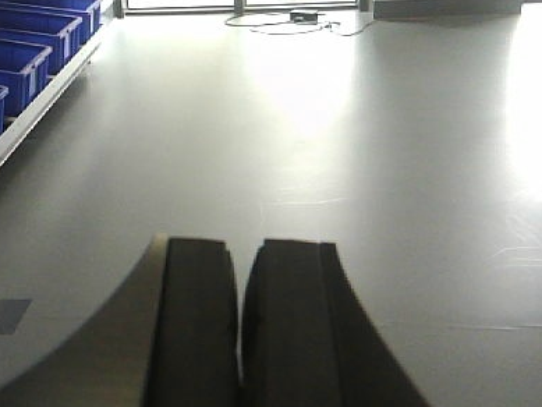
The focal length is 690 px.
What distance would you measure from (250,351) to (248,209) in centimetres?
217.4

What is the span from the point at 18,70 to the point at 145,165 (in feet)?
1.747

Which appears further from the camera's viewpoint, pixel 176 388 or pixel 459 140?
pixel 459 140

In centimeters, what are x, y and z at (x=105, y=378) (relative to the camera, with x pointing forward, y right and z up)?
(8.1, -1.8, -1.9)

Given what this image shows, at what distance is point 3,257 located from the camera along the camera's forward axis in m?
1.957

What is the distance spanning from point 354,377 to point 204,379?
0.018 m

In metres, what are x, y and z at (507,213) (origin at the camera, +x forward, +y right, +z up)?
(2.181, 0.684, -0.025)

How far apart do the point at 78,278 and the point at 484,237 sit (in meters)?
1.107

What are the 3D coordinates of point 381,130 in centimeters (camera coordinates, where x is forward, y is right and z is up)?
(274.4, 41.4, 27.8)

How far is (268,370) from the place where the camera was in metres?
0.089

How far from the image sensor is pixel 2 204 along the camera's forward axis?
2.163 meters

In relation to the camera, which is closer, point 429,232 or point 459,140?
point 429,232

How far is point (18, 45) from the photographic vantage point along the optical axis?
7.809 feet

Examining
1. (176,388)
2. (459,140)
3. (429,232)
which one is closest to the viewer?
(176,388)

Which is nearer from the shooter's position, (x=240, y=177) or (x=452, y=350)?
(x=452, y=350)

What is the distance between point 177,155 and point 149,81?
84.5 centimetres

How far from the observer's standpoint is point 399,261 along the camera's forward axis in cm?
197.2

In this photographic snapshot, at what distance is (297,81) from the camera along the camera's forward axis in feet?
10.803

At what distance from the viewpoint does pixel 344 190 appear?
7.581 ft

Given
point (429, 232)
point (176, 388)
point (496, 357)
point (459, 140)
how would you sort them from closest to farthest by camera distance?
point (176, 388)
point (496, 357)
point (429, 232)
point (459, 140)

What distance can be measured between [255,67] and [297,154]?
1.031 meters

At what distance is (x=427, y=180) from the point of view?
2.356 meters

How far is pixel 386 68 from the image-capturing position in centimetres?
338.0
